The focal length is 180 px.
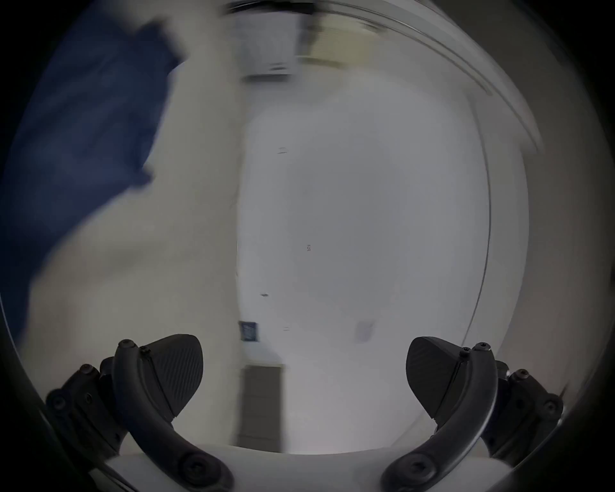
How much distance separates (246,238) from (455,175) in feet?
6.37

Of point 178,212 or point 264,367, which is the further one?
point 264,367

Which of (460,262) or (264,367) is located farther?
(460,262)

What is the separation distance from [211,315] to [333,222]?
2.996 ft

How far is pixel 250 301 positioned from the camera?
1206mm

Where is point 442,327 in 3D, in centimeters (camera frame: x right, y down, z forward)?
(150.6, 89.8, 154.9)

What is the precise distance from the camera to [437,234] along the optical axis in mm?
1348

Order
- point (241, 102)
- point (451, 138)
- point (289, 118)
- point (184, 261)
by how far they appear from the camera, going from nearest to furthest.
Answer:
point (184, 261) < point (241, 102) < point (289, 118) < point (451, 138)

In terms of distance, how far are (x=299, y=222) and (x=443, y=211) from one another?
4.235 feet

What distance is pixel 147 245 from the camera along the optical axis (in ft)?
0.90

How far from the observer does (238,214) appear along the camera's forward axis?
1109 mm

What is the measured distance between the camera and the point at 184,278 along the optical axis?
1.476 ft

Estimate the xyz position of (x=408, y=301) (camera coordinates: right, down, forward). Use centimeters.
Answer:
(88.6, 47.7, 140.0)

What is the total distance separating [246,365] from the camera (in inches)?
43.31

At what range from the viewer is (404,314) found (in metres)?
1.42

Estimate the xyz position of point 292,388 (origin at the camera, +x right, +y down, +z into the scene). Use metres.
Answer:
(-0.144, 1.332, 1.375)

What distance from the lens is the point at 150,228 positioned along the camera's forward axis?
0.28 m

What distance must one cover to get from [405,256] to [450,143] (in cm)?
128.6

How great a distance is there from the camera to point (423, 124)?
46.46 inches

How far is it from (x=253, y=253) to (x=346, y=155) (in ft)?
3.03

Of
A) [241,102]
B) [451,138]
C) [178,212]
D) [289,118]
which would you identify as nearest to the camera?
[178,212]

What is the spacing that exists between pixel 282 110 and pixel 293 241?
93.7 cm
